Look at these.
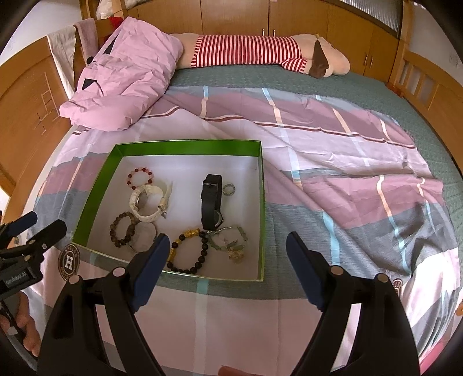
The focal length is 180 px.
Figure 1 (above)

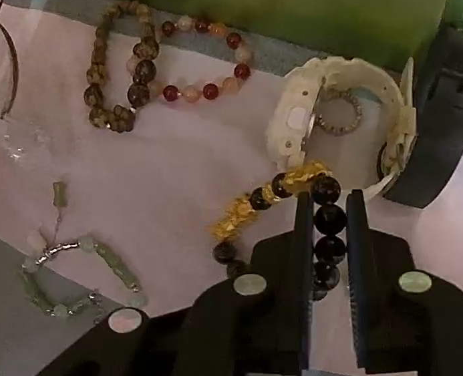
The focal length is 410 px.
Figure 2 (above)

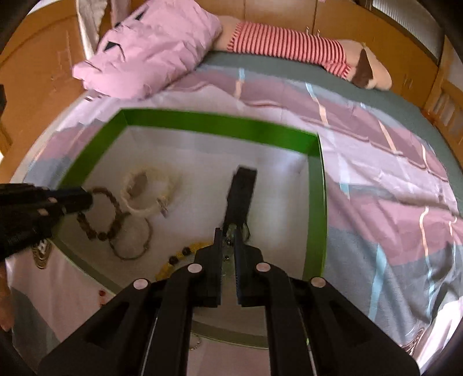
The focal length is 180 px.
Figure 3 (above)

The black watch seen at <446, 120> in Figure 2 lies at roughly 122 mm from the camera.
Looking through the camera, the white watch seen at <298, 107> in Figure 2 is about 153 mm away.
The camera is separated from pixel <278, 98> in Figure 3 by 356 mm.
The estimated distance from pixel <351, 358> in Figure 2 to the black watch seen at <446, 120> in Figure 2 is 109 mm.
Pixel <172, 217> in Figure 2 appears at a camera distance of 188 mm.
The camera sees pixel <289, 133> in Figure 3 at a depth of 187 mm.
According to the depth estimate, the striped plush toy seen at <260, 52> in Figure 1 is 648 mm from the camera.
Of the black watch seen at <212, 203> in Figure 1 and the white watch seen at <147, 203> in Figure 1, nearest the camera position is the black watch.
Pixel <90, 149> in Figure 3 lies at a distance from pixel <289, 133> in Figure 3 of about 249 mm.
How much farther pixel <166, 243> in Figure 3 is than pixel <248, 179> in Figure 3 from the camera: 28 mm.
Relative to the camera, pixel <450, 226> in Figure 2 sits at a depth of 168 mm.
